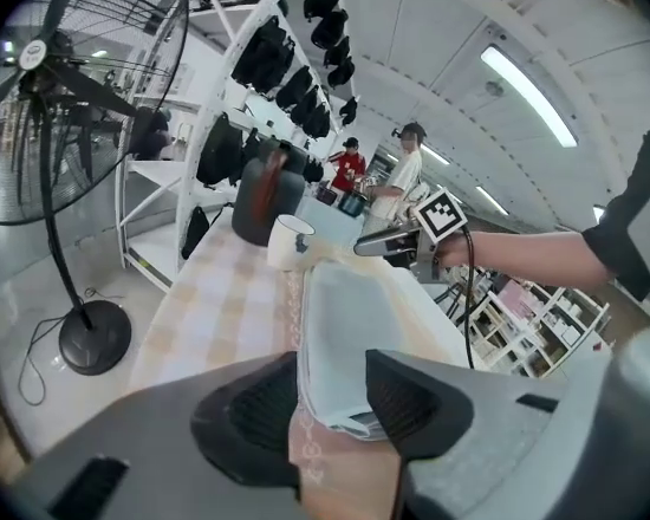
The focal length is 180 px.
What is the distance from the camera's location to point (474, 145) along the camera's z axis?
8.101ft

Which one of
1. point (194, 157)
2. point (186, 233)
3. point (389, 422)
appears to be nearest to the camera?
point (389, 422)

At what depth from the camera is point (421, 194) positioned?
4.892ft

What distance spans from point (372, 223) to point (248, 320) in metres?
1.634

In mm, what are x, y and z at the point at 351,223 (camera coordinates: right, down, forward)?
(260, -356, 1725)

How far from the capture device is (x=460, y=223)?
0.232 m

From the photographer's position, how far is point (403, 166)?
142.9 cm

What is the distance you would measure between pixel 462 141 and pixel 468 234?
4.128 m

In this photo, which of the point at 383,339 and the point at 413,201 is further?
the point at 413,201

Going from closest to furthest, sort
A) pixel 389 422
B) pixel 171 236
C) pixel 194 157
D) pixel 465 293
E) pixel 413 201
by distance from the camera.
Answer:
pixel 389 422, pixel 194 157, pixel 171 236, pixel 413 201, pixel 465 293

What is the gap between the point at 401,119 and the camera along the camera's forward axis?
129.80 inches

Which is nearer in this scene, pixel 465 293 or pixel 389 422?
pixel 389 422

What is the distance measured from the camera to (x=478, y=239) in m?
0.256

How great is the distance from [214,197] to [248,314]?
72.4 cm

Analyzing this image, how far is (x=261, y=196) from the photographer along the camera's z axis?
0.913 ft

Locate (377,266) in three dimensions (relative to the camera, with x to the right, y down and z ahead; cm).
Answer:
(18.5, 2.3, 61.1)

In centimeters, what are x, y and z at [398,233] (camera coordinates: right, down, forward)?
(12.5, -4.6, 28.7)

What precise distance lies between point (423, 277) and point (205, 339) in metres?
0.345

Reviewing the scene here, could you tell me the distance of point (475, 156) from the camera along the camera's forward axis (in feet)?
9.049

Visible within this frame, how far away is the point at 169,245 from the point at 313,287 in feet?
4.048

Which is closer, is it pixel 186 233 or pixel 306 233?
pixel 306 233

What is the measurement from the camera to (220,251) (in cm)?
31.0

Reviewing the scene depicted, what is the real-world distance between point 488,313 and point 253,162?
256.8 cm
